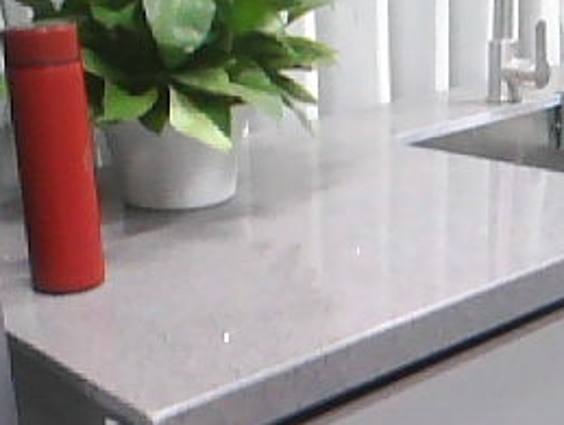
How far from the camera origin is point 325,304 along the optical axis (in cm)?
89.8

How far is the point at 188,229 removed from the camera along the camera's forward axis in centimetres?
112.1

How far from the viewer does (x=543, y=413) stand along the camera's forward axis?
100.8 centimetres

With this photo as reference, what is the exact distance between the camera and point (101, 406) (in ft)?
2.503

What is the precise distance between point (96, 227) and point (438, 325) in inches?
12.45

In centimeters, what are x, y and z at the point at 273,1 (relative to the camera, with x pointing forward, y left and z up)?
(113.0, 1.0, 22.0)

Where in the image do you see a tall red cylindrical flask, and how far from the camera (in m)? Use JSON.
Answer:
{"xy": [55, 158], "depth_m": 0.912}

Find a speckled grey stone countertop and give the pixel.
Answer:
(417, 262)

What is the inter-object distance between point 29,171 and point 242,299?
215mm

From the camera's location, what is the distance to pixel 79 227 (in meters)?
0.938

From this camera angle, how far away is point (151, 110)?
3.519 feet

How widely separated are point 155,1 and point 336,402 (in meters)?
0.424

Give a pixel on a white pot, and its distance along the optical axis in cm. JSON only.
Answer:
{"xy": [177, 173], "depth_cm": 116.7}

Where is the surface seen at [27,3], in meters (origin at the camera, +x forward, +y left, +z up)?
(1.191, 0.283, 0.231)

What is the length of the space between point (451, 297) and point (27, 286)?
0.386m

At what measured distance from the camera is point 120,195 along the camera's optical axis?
4.048ft

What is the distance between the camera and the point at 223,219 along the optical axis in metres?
1.149
